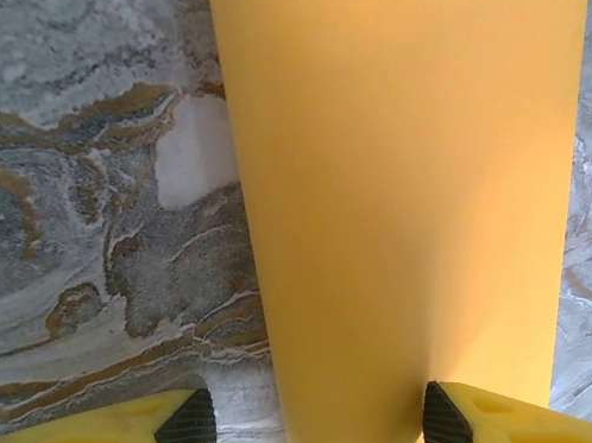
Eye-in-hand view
**Pixel [558, 119] vs pixel [44, 288], which is nearer the lens?**
pixel [44, 288]

**Pixel [156, 202] vs pixel [458, 293], which is nearer the lens?**
pixel [156, 202]

**Pixel [201, 175] vs pixel [511, 181], which is nearer the lens?**
pixel [201, 175]

**depth of pixel [545, 379]
Use cm. A rough figure will do.**
13

**how far is pixel [156, 202] from pixel [545, 379] in real life
Use cm. A rough figure will do.**
12

